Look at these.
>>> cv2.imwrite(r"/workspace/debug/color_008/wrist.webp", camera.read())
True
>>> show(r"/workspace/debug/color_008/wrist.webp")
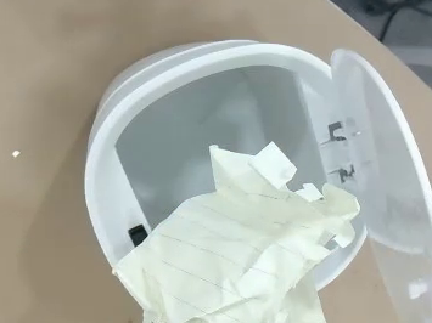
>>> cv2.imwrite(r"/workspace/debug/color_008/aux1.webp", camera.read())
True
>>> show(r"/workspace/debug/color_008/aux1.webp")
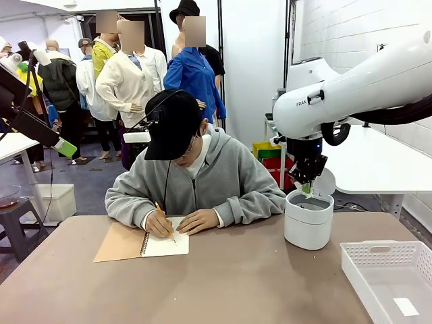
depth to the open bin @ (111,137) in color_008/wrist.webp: 17.8 cm.
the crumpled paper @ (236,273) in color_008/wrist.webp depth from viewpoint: 11.5 cm.
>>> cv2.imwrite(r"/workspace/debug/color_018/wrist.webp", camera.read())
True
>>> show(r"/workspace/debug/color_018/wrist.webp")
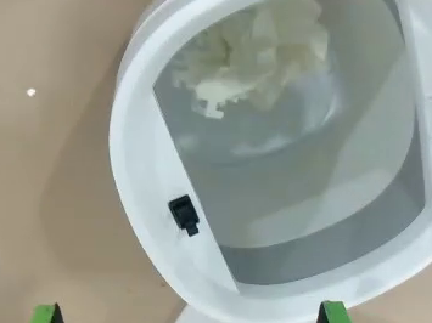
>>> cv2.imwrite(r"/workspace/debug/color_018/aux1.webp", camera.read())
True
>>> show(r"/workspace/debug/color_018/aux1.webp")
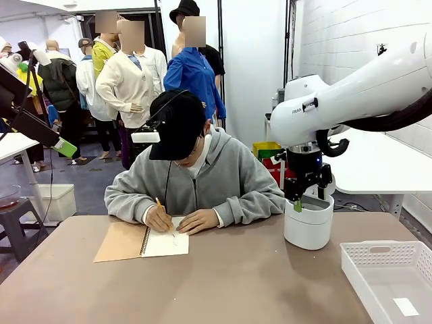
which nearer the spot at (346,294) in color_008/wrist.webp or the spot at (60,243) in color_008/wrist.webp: The spot at (60,243) in color_008/wrist.webp.
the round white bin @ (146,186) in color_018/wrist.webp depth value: 13.9 cm.
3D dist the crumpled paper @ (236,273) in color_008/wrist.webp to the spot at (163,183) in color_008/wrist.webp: 21.1 cm.
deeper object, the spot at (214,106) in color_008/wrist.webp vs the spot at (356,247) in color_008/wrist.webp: The spot at (214,106) in color_008/wrist.webp.
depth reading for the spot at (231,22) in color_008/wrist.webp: 30.8 cm.
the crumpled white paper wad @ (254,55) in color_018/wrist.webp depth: 24.6 cm.
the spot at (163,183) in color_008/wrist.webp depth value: 32.1 cm.
